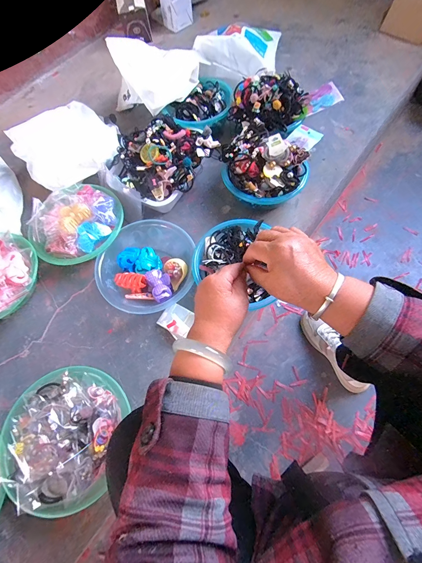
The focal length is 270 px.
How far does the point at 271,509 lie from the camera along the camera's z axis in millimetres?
348

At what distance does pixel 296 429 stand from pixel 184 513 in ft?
1.844

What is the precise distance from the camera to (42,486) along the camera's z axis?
47.6 cm

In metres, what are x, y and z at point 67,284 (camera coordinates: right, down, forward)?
(-0.371, 0.008, 0.700)

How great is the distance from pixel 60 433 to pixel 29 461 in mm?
61

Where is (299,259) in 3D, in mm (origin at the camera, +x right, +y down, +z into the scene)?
(97, -25, 299)

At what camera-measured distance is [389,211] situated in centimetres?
96.7

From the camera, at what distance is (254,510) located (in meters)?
0.356

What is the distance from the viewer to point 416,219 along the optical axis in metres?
0.950

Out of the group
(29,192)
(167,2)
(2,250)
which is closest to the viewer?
(2,250)

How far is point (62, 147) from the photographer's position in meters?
0.796

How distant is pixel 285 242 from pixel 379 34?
4.620 ft

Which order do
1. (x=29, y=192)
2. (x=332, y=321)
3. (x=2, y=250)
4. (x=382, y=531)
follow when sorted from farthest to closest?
1. (x=29, y=192)
2. (x=2, y=250)
3. (x=332, y=321)
4. (x=382, y=531)

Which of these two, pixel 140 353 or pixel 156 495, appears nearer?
pixel 156 495

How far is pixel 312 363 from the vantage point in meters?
0.771

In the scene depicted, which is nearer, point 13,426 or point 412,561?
point 412,561

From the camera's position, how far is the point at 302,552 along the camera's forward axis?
0.707ft

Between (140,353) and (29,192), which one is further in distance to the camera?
(29,192)

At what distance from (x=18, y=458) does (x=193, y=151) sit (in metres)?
0.762

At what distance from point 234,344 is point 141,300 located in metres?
0.307

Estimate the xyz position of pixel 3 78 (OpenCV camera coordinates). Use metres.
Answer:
(-0.778, -0.761, 1.017)

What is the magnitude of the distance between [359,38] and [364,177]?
59.1cm

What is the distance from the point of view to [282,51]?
1.080 m
